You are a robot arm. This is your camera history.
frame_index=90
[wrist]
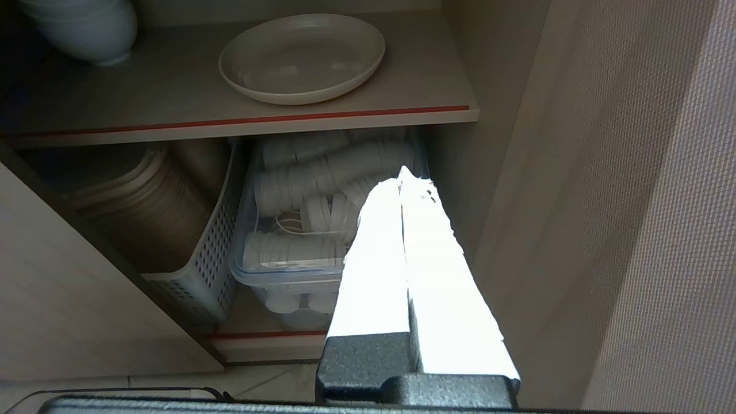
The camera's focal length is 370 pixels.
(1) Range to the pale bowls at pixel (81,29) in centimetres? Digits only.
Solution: 43.5
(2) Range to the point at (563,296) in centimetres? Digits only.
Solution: 25.4
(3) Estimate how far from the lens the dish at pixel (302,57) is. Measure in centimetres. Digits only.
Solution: 49.0
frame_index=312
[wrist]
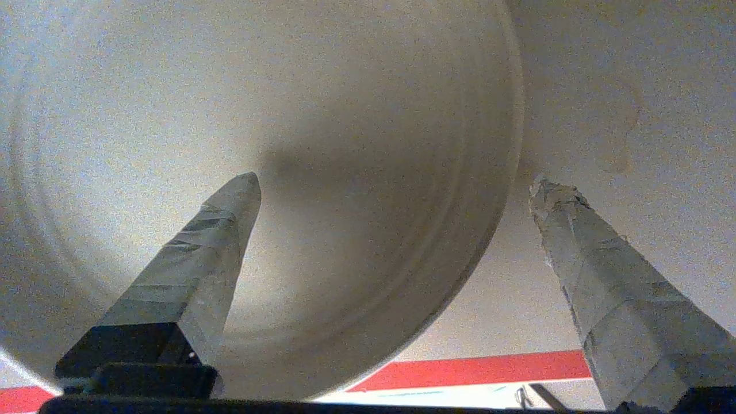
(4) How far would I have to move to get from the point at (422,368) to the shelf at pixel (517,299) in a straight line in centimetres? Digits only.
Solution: 4.3
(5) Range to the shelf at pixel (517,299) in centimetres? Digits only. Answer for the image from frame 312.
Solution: 13.6
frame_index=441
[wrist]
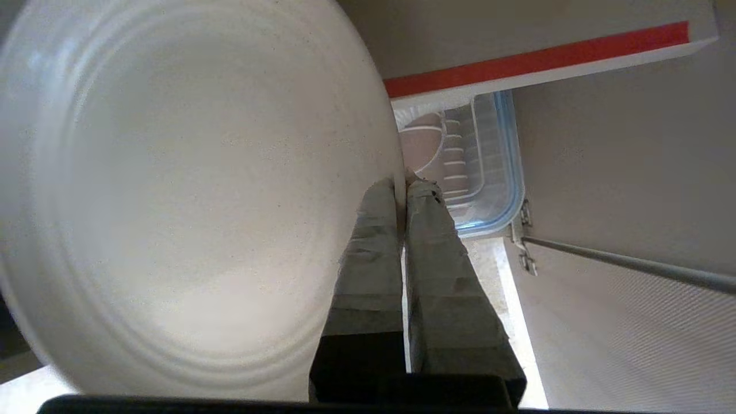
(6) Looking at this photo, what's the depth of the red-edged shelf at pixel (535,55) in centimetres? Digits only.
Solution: 16.4
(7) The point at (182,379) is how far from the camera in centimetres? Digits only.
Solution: 17.9
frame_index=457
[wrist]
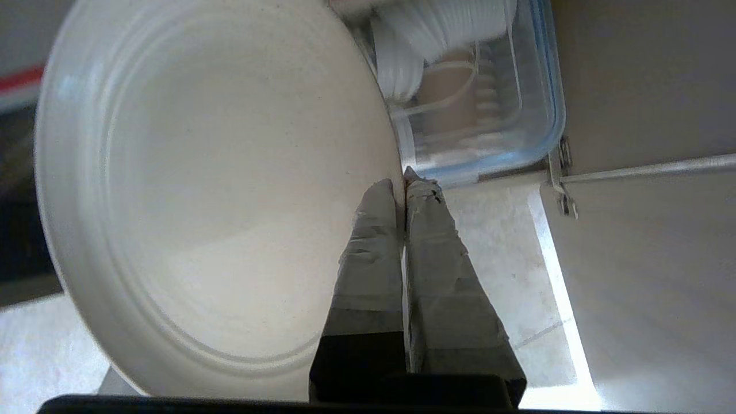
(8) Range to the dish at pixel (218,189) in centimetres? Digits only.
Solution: 18.6
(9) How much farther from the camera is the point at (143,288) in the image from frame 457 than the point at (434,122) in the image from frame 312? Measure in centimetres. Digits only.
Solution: 5.8
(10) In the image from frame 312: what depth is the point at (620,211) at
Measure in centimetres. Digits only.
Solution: 13.9
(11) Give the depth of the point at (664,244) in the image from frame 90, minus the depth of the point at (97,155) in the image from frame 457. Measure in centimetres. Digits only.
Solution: -2.9
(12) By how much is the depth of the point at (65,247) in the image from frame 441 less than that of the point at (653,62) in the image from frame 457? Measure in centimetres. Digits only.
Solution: 4.7
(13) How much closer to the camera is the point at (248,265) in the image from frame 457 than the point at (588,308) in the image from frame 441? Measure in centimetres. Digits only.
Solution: 13.3
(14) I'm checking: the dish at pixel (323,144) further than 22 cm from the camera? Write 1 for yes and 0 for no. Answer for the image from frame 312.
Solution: 0
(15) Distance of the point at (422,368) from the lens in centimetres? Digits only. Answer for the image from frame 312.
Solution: 13.4
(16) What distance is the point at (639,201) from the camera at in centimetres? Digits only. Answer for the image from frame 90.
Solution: 17.5
